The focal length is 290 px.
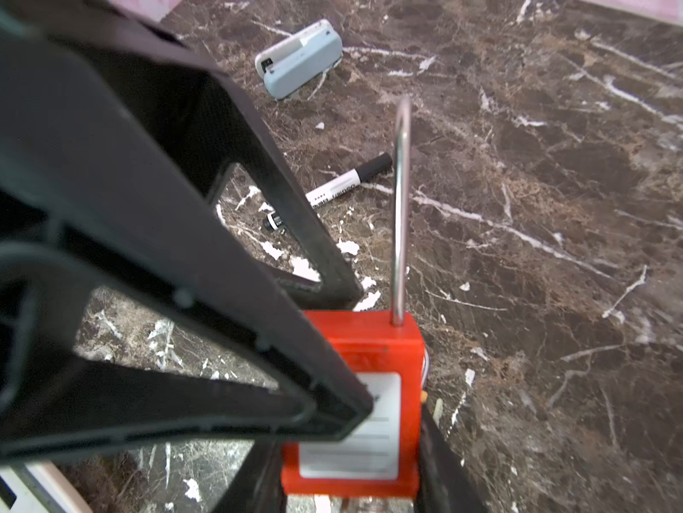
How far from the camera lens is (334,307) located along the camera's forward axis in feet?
0.349

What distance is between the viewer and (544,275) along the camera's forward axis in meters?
0.239

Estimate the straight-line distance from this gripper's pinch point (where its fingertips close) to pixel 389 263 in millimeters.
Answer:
184

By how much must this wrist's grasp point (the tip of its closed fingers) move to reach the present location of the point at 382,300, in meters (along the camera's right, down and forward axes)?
(0.037, -0.014, 0.164)

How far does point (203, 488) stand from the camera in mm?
238

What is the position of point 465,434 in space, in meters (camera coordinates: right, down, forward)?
(0.094, 0.126, 0.214)

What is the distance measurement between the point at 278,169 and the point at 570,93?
34.7 centimetres

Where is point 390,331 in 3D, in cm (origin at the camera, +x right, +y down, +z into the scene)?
(1.3, 1.9, 7.6)

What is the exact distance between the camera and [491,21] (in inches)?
13.34

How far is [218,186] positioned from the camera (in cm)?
9.4

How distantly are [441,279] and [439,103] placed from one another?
0.189 metres

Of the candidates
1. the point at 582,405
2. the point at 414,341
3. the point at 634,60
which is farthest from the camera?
the point at 634,60

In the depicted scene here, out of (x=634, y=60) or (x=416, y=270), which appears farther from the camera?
(x=634, y=60)

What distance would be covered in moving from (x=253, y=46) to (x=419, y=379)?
0.473 meters

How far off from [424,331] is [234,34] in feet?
1.516

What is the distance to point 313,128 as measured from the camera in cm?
33.7

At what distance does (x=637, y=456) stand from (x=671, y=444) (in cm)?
2.4

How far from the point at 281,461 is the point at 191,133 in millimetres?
91

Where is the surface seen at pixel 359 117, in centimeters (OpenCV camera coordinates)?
(2.1, -14.9, 32.9)

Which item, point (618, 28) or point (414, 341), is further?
point (618, 28)

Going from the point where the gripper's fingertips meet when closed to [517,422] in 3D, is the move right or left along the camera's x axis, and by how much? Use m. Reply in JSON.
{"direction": "right", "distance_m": 0.130}

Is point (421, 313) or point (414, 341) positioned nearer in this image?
point (414, 341)

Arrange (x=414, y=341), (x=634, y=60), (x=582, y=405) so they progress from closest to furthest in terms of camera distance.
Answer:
(x=414, y=341)
(x=582, y=405)
(x=634, y=60)

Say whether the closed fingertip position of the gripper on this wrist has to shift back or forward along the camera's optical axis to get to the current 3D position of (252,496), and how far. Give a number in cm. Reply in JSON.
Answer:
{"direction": "back", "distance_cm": 3.5}

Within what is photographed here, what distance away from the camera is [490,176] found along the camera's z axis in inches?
10.87

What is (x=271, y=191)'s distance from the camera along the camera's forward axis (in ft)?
0.302

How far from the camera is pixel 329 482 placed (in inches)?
3.09
